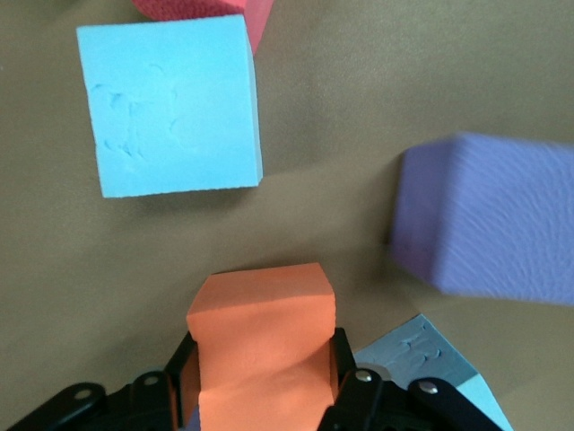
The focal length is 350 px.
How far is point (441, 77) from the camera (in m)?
0.185
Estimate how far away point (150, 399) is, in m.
0.102
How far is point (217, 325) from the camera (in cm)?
14.1
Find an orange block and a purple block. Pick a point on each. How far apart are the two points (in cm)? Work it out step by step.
Orange block: at (262, 323), depth ≈ 14.2 cm
Purple block: at (482, 228), depth ≈ 13.7 cm
Difference across the image ≈ 9.6 cm
Depth difference = 14.2 - 13.7 = 0.5 cm
Straight-line distance = √(difference across the image² + depth difference²) = √(9.6² + 0.5²) = 9.6 cm
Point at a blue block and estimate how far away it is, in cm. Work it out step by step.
Position in the image: (170, 85)
Edge pixels: (163, 23), (177, 190)
Span in the image = √((177 - 163)² + (190 - 23)²) = 168 px
Actual span ≈ 6.0 cm
Distance from the camera = focal length × actual span / span in the image = 350 × 6.0 / 168 = 12.5 cm
